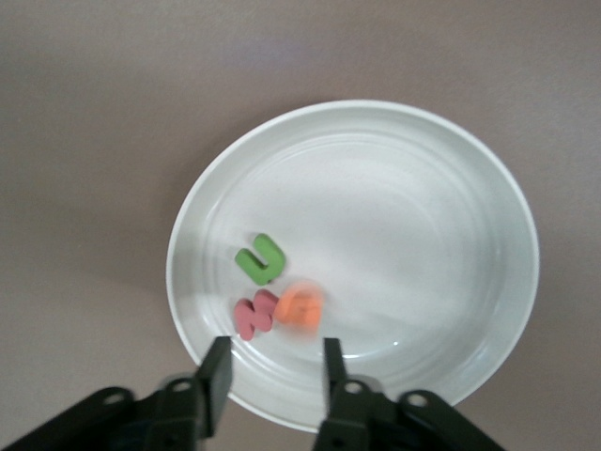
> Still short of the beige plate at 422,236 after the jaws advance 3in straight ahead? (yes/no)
No
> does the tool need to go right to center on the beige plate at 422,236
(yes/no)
Yes
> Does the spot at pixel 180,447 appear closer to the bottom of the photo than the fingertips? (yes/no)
Yes
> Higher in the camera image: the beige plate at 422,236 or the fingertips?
The beige plate at 422,236
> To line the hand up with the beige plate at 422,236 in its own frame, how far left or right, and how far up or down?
3.1in right and 1.9in up
